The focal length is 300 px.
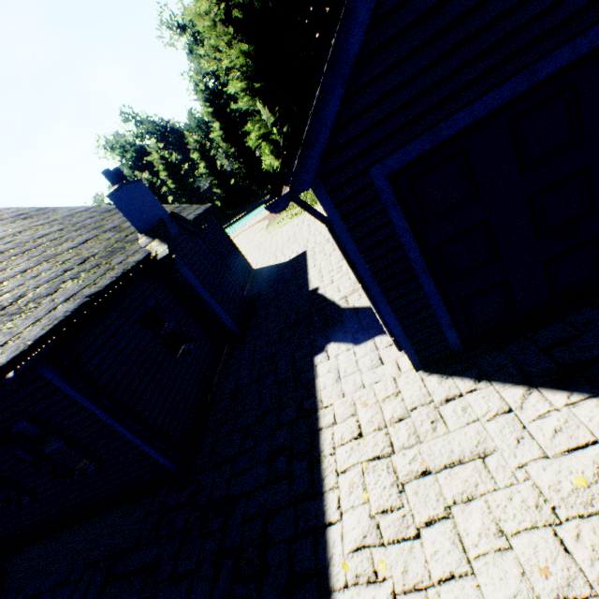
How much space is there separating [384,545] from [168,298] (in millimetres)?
7064

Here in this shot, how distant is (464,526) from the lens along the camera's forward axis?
291 cm

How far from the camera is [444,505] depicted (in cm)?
312

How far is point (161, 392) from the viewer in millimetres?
6297

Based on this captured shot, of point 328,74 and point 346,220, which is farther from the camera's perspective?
point 346,220

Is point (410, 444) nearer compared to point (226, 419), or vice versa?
point (410, 444)

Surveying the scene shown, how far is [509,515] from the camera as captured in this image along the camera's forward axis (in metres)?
2.79

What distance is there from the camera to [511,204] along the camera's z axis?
3514 mm

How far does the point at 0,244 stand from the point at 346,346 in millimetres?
8403

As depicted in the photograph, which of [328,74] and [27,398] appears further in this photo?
[27,398]

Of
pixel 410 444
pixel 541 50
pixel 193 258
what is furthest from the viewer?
pixel 193 258

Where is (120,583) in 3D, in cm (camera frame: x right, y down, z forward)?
(-275, 436, 460)

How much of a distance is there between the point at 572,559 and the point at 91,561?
7.04 meters

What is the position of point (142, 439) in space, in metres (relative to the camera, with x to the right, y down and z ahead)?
(-2.83, 2.53, 5.41)

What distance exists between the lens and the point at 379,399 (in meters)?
4.62

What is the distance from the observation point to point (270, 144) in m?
32.5

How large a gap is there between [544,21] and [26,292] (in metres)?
8.09

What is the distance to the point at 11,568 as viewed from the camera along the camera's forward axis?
21.1 ft

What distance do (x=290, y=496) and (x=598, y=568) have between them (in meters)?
3.13

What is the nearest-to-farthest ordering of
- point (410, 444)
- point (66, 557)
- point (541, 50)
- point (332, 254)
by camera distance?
point (541, 50) → point (410, 444) → point (66, 557) → point (332, 254)

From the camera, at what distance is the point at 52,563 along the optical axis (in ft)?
19.1

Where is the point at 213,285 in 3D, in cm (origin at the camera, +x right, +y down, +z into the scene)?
(-264, -42, 925)

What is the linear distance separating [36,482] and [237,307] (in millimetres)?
6114
